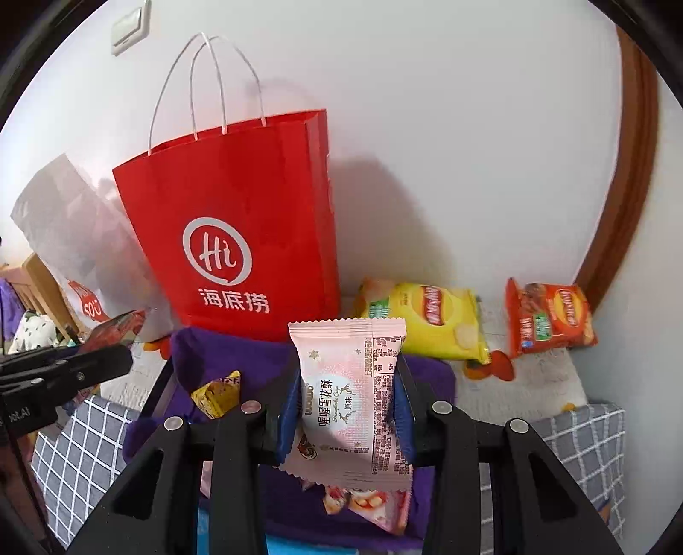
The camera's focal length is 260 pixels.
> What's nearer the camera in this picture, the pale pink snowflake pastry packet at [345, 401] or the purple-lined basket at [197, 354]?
the pale pink snowflake pastry packet
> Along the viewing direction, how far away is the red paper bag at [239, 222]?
about 214 mm
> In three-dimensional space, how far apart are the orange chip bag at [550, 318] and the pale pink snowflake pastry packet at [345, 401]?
about 376 mm
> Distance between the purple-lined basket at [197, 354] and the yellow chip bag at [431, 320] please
about 313 mm
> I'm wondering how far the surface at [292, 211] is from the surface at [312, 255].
about 45 mm
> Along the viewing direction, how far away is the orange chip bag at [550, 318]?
about 308 mm
